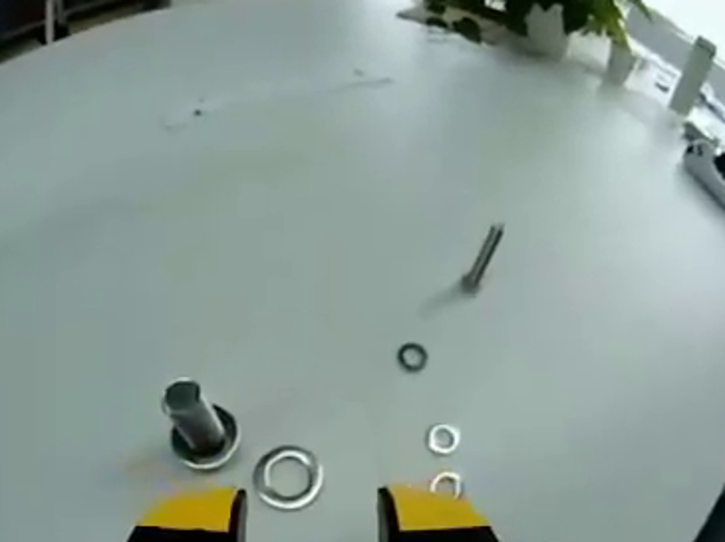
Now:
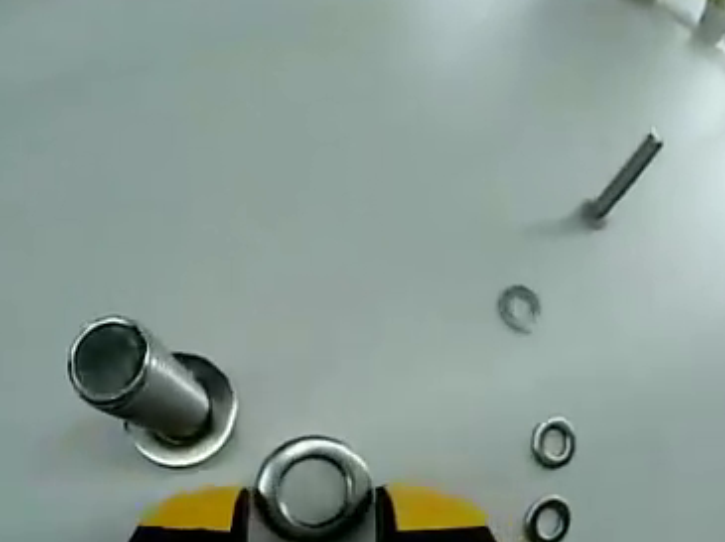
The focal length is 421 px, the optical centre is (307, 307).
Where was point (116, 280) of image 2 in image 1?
[143, 363]
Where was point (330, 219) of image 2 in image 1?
[281, 314]
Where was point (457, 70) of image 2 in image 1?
[370, 188]
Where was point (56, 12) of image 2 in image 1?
[53, 141]
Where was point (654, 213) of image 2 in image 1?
[531, 271]
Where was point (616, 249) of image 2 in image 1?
[491, 306]
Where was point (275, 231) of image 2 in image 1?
[246, 325]
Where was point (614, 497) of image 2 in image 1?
[504, 476]
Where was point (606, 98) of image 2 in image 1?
[496, 183]
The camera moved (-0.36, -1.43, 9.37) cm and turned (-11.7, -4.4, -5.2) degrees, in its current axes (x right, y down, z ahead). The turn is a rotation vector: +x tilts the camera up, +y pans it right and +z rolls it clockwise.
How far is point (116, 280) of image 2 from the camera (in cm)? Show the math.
In image 1: (143, 363)
Lens distortion: too large to triangulate
Depth by eye ~ 16.4 cm
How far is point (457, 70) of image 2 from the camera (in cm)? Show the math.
In image 1: (370, 188)
Lens distortion: too large to triangulate
Depth by eye ~ 22.7 cm
